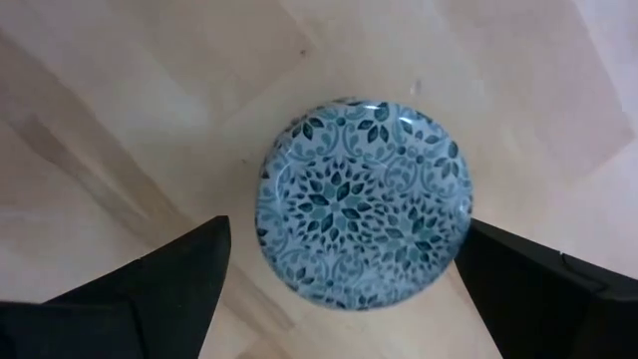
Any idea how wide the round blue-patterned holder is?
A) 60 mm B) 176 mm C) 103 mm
A
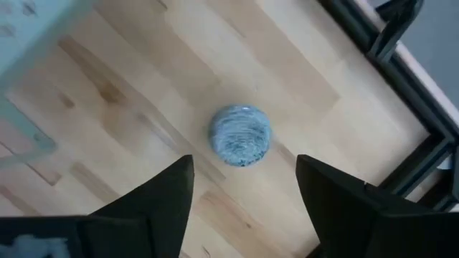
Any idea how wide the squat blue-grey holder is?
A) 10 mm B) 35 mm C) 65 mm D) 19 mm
C
